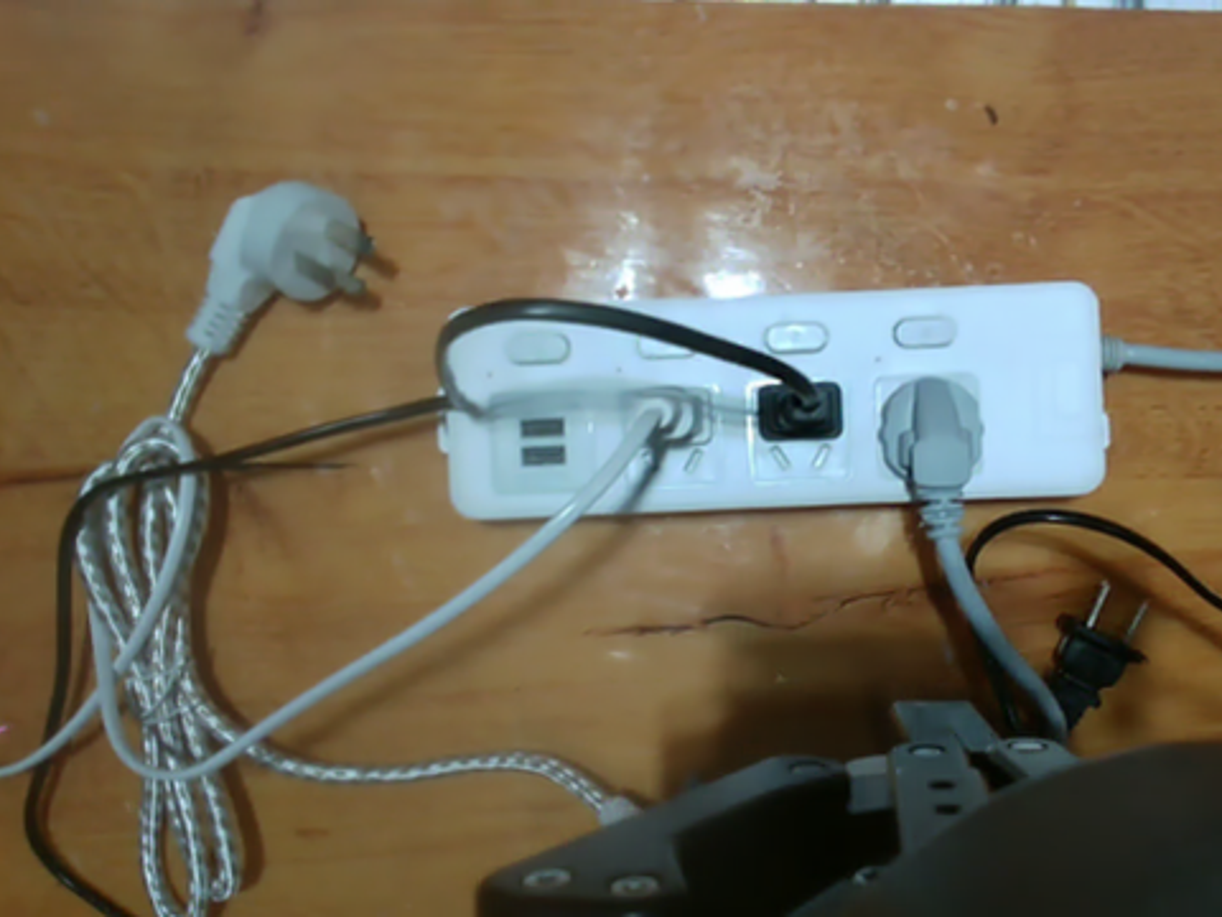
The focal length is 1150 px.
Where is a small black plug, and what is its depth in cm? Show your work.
Pixel: (1093, 653)
Opposite edges: (1059, 618), (1120, 676)
Span in the image = sqrt((1120 - 1059)^2 + (676 - 618)^2) = 84 px
Physical span: about 2.7 cm
Depth = focal length * physical span / span in the image = 1150 * 2.7 / 84 = 37.0 cm
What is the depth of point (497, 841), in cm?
40.1
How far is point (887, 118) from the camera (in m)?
0.408
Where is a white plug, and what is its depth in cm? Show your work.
Pixel: (291, 243)
Opposite edges: (207, 287), (356, 221)
Span in the image = sqrt((356 - 207)^2 + (287 - 221)^2) = 163 px
Physical span: about 5.4 cm
Depth = focal length * physical span / span in the image = 1150 * 5.4 / 163 = 38.1 cm
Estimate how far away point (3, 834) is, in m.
0.399
